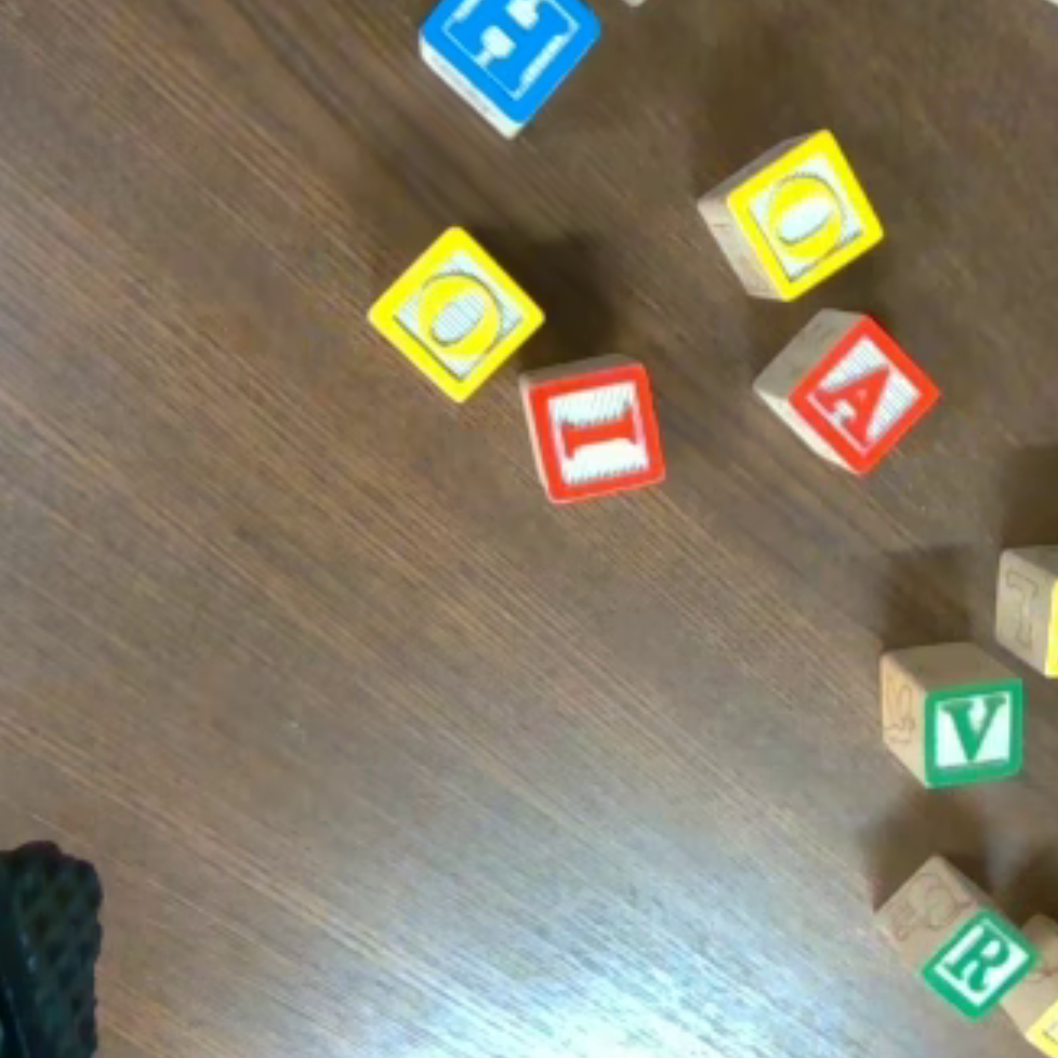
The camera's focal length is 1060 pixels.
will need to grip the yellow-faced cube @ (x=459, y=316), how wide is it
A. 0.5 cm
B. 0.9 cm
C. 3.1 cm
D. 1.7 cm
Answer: C
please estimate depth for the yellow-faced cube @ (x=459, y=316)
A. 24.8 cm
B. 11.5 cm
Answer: A
